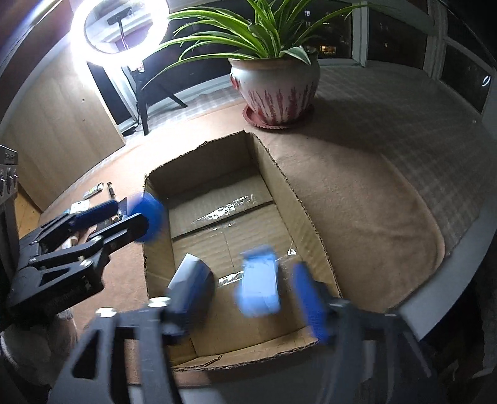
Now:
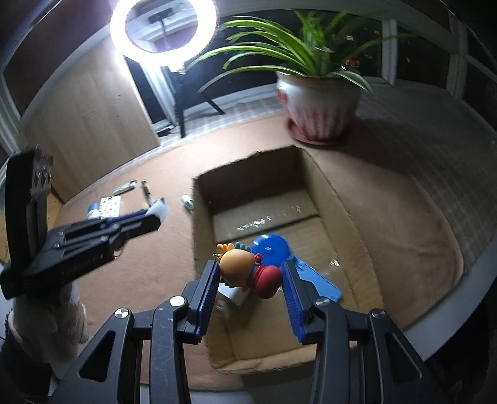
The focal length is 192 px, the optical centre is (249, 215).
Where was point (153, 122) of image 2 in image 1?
[118, 122]
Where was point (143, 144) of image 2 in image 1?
[109, 145]
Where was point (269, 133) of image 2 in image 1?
[228, 122]
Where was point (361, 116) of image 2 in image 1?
[327, 97]
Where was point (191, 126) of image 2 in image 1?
[154, 122]
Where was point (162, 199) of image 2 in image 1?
[125, 199]
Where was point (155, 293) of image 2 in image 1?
[122, 293]
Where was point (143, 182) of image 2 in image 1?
[109, 184]
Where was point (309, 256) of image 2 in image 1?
[264, 246]
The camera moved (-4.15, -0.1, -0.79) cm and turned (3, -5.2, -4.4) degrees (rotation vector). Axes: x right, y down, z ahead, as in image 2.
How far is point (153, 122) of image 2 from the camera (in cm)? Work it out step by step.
Match in image 1: (118, 122)
Lens distortion: too large to triangulate
Depth by eye ≈ 57.6 cm
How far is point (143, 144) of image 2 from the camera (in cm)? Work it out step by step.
Match in image 1: (109, 145)
Lens distortion: too large to triangulate
Depth by eye ≈ 49.5 cm
